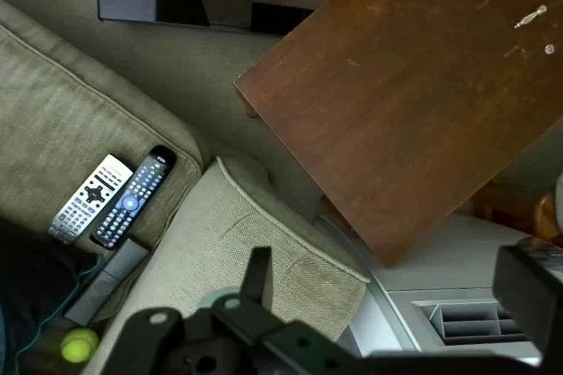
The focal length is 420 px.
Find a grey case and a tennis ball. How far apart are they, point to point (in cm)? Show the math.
Grey case: pixel (103, 286), depth ≈ 77.6 cm
Tennis ball: pixel (80, 345), depth ≈ 75.5 cm
Gap across the image ≈ 10.7 cm
Depth gap = 77.6 − 75.5 = 2.1 cm
Straight-line distance = √(gap across the image² + depth gap²) = √(10.7² + 2.1²) = 10.9 cm
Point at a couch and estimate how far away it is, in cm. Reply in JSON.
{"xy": [26, 113], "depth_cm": 71.1}
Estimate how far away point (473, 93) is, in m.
0.677
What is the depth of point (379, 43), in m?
0.647
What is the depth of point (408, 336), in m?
0.542
